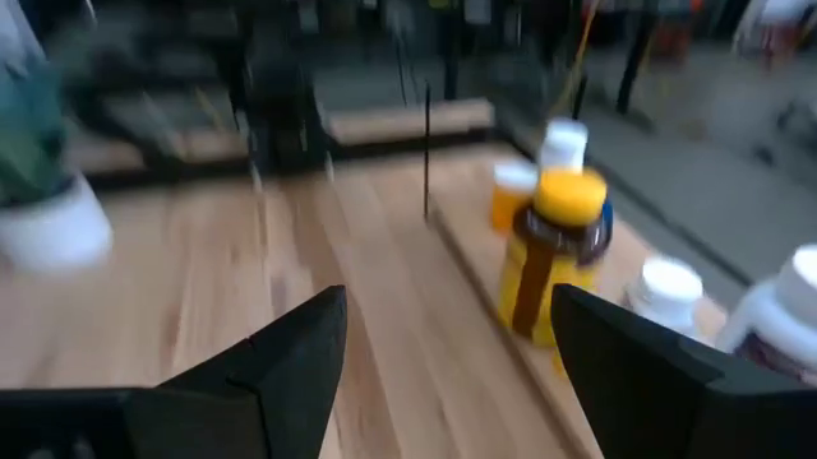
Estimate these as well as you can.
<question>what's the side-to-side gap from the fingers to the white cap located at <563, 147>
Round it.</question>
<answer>Right: 15 centimeters</answer>
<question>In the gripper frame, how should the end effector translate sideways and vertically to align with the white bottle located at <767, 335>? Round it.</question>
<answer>Right: 20 centimeters, down: 9 centimeters</answer>
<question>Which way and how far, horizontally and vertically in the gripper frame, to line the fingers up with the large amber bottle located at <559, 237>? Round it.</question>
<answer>Right: 9 centimeters, down: 5 centimeters</answer>
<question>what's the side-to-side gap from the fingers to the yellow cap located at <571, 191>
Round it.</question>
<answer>Right: 9 centimeters</answer>
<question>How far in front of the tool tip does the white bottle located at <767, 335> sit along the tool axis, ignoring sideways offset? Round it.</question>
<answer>11 centimeters</answer>
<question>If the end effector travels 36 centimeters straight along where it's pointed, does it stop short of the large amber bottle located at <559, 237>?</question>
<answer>No</answer>
